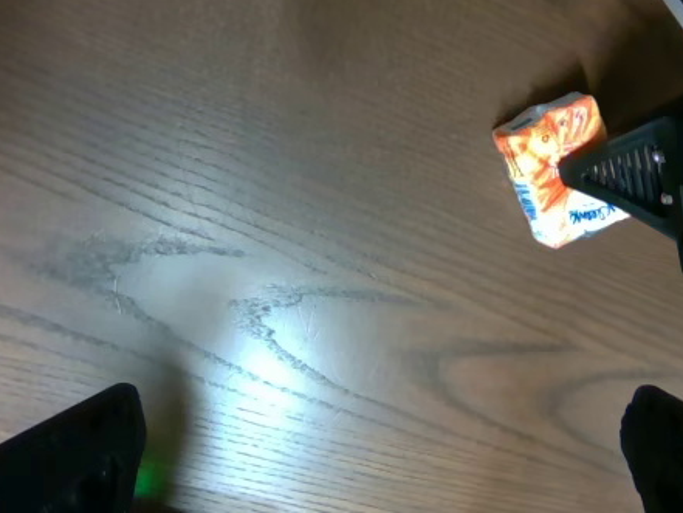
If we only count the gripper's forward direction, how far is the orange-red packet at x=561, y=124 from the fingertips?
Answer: About 7.2 inches
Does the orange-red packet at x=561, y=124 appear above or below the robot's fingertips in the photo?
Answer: Above
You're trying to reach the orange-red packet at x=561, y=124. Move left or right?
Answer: Right
